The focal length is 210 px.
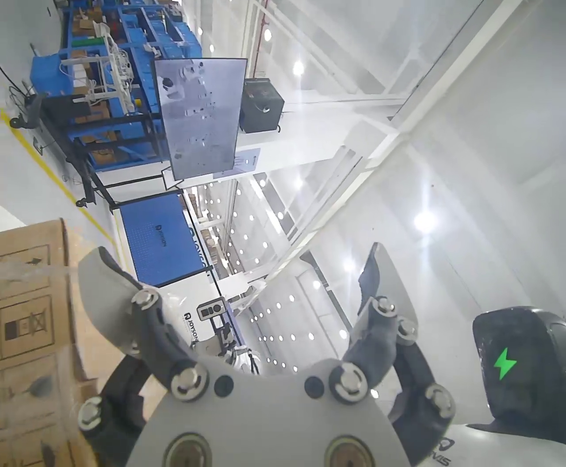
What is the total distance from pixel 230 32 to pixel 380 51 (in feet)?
10.613

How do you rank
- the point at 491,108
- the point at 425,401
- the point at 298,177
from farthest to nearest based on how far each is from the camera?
the point at 298,177 > the point at 491,108 > the point at 425,401

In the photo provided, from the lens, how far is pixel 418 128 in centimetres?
417.0

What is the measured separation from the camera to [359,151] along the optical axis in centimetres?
440.7

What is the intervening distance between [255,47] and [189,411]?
5.907 meters

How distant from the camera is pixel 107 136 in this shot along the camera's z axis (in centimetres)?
214.7

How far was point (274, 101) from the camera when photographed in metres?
3.039

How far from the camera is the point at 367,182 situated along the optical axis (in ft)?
16.875

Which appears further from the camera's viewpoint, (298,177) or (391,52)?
(298,177)

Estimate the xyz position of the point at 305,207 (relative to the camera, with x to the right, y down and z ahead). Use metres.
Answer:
(0.955, -0.820, 5.776)

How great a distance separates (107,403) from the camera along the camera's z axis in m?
0.066

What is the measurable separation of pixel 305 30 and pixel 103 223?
5131mm

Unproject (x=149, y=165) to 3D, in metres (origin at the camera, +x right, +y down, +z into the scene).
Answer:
(-1.706, -1.018, 2.933)

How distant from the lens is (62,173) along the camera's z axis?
1.909 metres

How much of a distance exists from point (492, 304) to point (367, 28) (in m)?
5.514

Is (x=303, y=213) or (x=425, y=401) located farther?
(x=303, y=213)

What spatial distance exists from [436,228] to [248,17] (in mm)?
5774

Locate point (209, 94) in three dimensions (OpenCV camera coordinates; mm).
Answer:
(-562, -1306, 1896)

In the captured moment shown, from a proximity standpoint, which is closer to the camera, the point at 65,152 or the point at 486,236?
the point at 65,152

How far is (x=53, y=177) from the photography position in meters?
1.721

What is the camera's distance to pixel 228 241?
6.811 metres

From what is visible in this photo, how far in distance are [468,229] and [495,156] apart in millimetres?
1326

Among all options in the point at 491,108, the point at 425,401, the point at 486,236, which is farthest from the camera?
the point at 486,236
